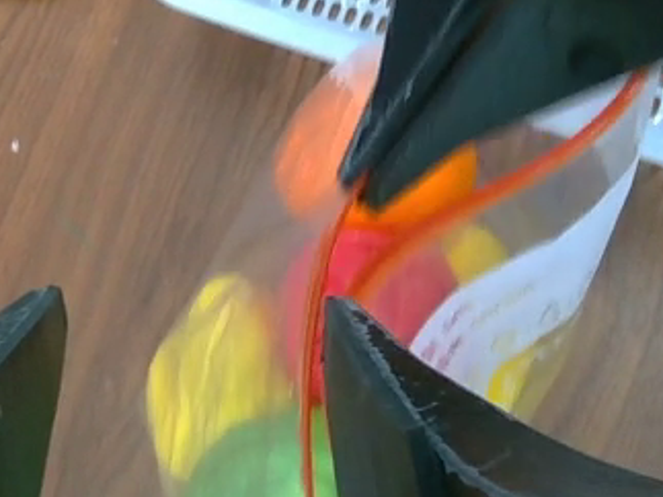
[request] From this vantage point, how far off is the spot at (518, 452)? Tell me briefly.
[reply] About 3.3 inches.
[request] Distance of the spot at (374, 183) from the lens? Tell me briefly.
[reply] It's 6.8 inches away.
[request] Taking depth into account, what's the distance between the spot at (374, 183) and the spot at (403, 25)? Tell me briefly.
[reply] I get 1.7 inches.
